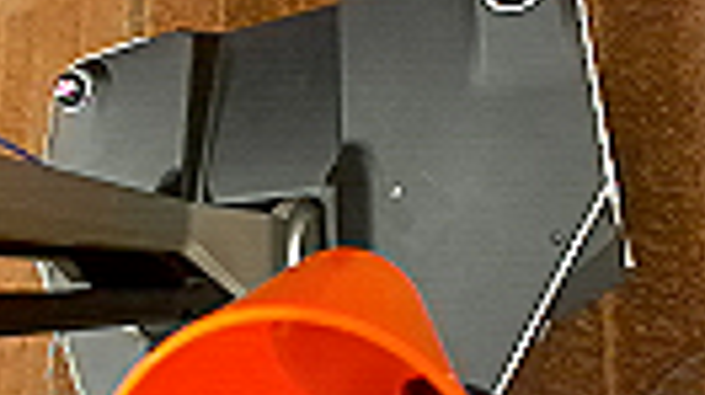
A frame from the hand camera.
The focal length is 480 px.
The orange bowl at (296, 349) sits 15.4 cm from the camera.
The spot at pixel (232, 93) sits 58.4 cm from the camera.
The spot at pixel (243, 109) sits 57.2 cm from the camera.
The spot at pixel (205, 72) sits 59.0 cm from the camera.
